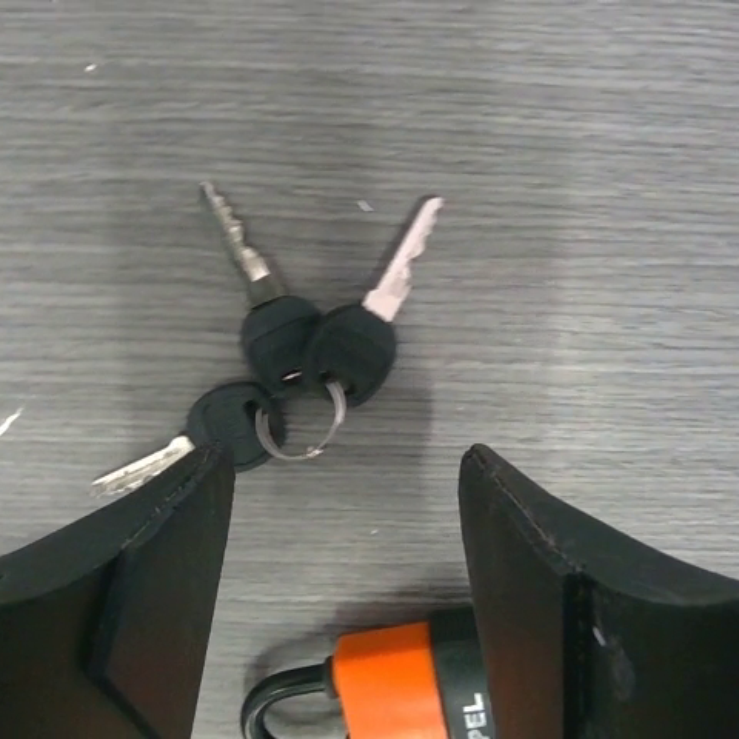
Relative to the end effector, the key blade near column 384, row 299 falls on the right.
For the fingertips to be even with the key blade near column 384, row 299, the arm must advance 3.5 cm.
The orange-and-black padlock sits 6.1 cm from the gripper's fingertips.
